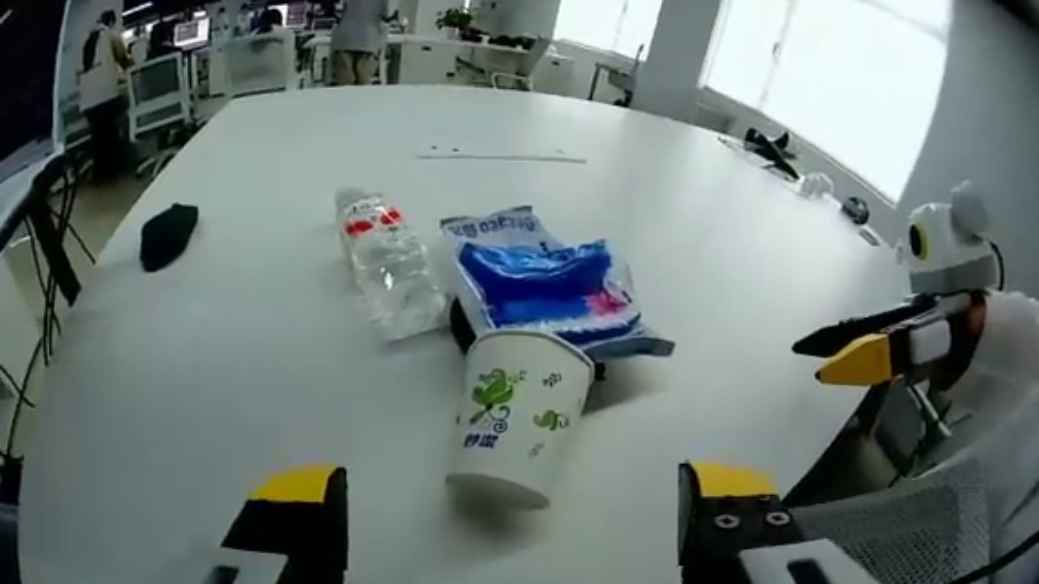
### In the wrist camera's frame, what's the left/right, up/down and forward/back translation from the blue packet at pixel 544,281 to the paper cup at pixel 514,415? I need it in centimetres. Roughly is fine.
left by 2 centimeters; down by 7 centimeters; back by 9 centimeters

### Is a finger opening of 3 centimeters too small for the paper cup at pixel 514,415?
yes

